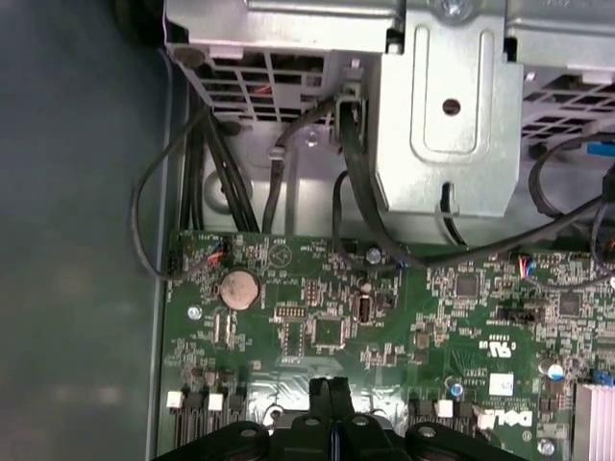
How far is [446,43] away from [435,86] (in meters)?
0.015

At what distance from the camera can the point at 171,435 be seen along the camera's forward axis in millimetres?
200

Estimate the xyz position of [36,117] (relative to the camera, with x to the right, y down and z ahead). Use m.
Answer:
(-0.074, -0.032, 0.103)

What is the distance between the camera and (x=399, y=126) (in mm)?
125

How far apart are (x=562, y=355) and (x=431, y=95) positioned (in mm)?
172

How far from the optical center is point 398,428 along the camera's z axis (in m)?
0.206

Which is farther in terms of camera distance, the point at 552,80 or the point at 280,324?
the point at 280,324

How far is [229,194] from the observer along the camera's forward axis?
8.49 inches

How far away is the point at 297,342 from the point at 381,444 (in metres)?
0.114

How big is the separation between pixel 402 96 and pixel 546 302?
0.153m

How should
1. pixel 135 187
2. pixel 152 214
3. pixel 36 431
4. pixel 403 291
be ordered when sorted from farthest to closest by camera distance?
pixel 403 291, pixel 152 214, pixel 135 187, pixel 36 431

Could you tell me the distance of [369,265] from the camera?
0.206 metres

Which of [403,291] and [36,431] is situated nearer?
[36,431]

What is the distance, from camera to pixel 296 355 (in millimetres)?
205

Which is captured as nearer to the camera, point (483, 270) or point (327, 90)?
point (327, 90)

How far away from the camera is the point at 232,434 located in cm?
9.8

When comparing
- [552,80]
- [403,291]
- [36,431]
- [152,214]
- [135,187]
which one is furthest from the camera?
[403,291]

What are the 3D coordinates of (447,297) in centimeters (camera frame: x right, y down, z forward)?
(7.7, 3.4, 20.7)

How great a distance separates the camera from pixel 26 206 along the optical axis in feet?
0.330

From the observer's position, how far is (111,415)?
156 mm

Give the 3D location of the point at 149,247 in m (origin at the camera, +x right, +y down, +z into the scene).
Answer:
(-0.076, 0.006, 0.184)

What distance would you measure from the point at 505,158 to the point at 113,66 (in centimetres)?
14.4

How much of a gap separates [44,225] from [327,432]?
3.85 inches
